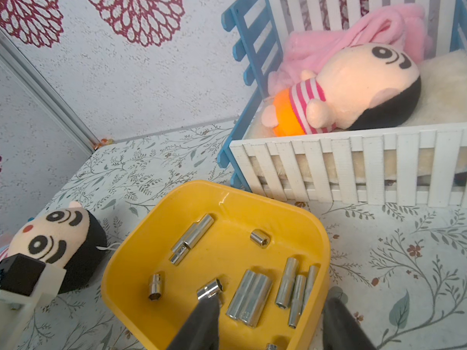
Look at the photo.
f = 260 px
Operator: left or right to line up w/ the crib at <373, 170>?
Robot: Right for the crib at <373, 170>.
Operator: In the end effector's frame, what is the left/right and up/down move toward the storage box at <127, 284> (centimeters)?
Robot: You'd move 17.7 cm to the left and 17.5 cm down.
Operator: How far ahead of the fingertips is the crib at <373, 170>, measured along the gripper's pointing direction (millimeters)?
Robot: I'd say 188 mm.
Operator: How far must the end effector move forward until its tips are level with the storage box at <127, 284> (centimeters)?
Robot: The storage box at <127, 284>: 16.0 cm.
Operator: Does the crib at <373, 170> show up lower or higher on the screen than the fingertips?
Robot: The crib at <373, 170> is higher in the image.
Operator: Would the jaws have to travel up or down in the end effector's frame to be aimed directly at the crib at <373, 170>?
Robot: In gripper coordinates, the vertical direction toward the crib at <373, 170> is down.
